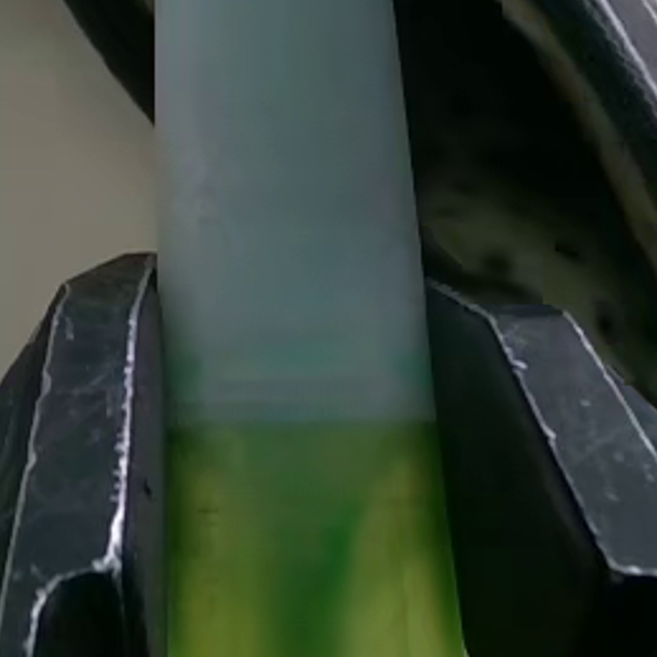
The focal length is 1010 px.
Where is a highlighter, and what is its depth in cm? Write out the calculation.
Position in the image: (282, 234)
Edge pixels: (161, 281), (422, 274)
Span in pixels = √((422 − 161)² + (281 − 274)²) = 261 px
Actual span ≈ 2.3 cm
Depth = focal length × actual span ÷ span in pixels = 1010 × 2.3 ÷ 261 = 8.9 cm
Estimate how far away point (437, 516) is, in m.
0.081
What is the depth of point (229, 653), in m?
0.078
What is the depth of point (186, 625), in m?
0.079
